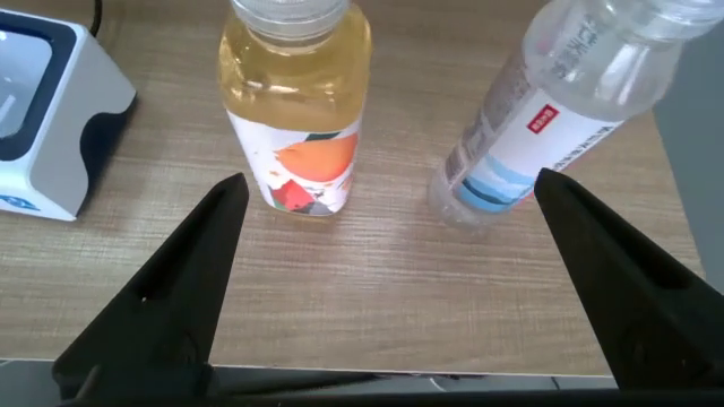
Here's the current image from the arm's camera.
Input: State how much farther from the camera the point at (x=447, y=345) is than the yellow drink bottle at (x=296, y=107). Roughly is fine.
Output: 11 cm
